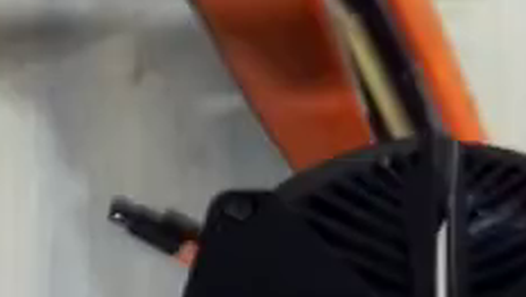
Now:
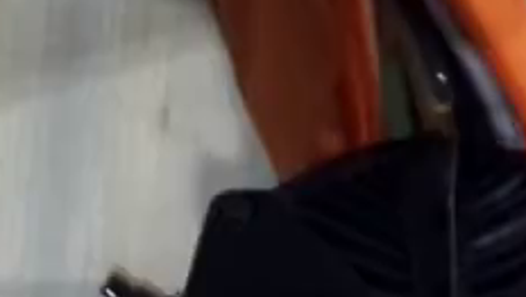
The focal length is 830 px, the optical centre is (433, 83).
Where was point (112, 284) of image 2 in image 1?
[117, 209]
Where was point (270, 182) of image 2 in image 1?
[230, 110]
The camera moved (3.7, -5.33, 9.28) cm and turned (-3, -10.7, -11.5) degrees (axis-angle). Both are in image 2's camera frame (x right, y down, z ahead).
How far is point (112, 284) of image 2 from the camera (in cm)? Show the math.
In image 1: (117, 209)
Lens distortion: small
Corrected for the turn = (117, 209) rotated by (3, 10.7, 11.5) degrees = (271, 113)
Shift in y = 113 - 284 = -171 px
Pixels from centre = 113 - 83 = 30 px
Depth = (focal length * move down - pixels from centre * move ahead) / shift = (830 * (-5.33) - 30 * 9.28) / (-171) = (-4423.9 - 278.4) / (-171) = -4702.3 / (-171) = 27.5 cm
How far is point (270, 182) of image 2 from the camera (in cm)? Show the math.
In image 1: (230, 110)
Lens distortion: small
Corrected for the turn = (230, 110) rotated by (3, 10.7, 11.5) degrees = (391, 42)
Shift in y = 42 - 182 = -140 px
Pixels from centre = 42 - 83 = -41 px
Depth = (focal length * move down - pixels from centre * move ahead) / shift = (830 * (-5.33) - (-41) * 9.28) / (-140) = (-4423.9 - (-380.48)) / (-140) = -4043.42 / (-140) = 28.9 cm
